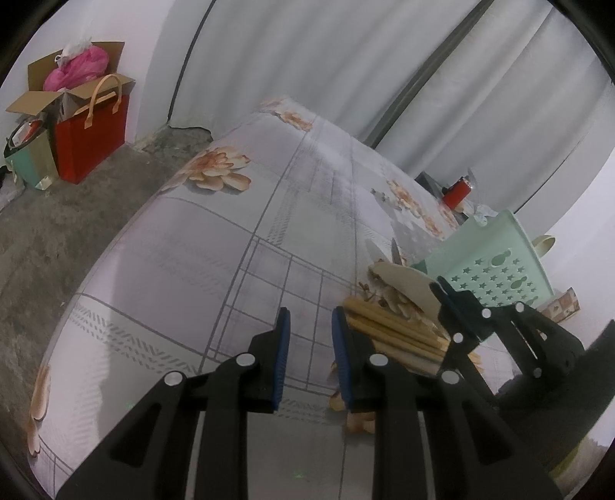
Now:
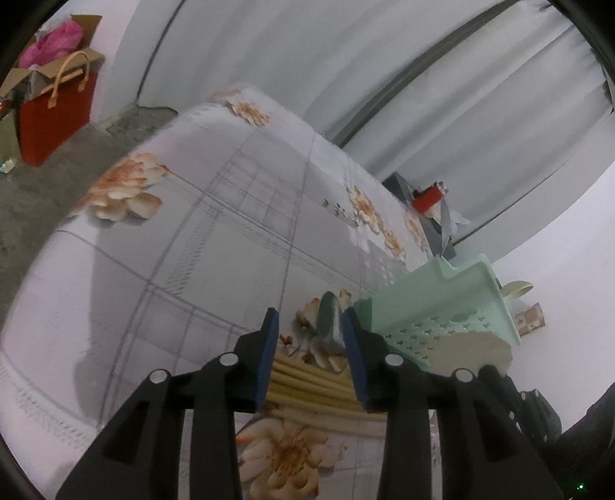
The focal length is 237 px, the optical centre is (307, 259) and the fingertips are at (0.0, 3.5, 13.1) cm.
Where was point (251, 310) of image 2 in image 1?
[335, 262]
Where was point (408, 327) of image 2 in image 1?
[458, 274]
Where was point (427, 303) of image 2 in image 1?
[470, 250]
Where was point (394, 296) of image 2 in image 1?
[443, 252]
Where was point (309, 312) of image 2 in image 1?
[378, 268]
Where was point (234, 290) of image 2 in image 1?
[320, 246]
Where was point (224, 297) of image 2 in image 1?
[313, 250]
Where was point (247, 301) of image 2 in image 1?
[332, 255]
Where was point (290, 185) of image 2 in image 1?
[343, 176]
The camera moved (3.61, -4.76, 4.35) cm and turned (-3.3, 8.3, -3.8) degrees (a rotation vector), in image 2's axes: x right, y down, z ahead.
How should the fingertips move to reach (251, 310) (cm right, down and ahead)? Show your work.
In image 1: (335, 262)
Lens distortion: small
Without the rotation = (335, 262) rotated by (3.3, -8.3, 3.8) degrees = (301, 249)
Parallax in y = 249 - 310 = -61 px
Pixels from centre = 249 - 259 = -10 px
Depth = (focal length * move down - pixels from centre * move ahead) / parallax = (237 * (-4.76) - (-10) * 4.35) / (-61) = (-1128.12 - (-43.5)) / (-61) = -1084.62 / (-61) = 17.8 cm
Right of the camera ≈ -4.4 cm
Down from the camera ≈ 4.0 cm
From the fingertips = (right, down, depth) - fingertips = (-4.4, 4.0, 17.8) - (0.0, 3.5, 13.1) = (-4.4, 0.5, 4.7) cm
Would closing now pinch that exact spot? no
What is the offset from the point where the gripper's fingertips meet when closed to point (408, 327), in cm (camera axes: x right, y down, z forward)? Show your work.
In image 1: (458, 274)
Lens distortion: large, but it has little effect on this depth
Without the rotation = (458, 274) rotated by (3.3, -8.3, 3.8) degrees = (412, 268)
Parallax in y = 268 - 327 = -59 px
Pixels from centre = 268 - 259 = 9 px
Depth = (focal length * move down - pixels from centre * move ahead) / parallax = (237 * (-4.76) - 9 * 4.35) / (-59) = (-1128.12 - 39.15) / (-59) = -1167.27 / (-59) = 19.8 cm
Right of the camera ≈ 9.2 cm
Down from the camera ≈ 6.2 cm
From the fingertips = (right, down, depth) - fingertips = (9.2, 6.2, 19.8) - (0.0, 3.5, 13.1) = (9.2, 2.7, 6.7) cm
Would closing now pinch that exact spot? no
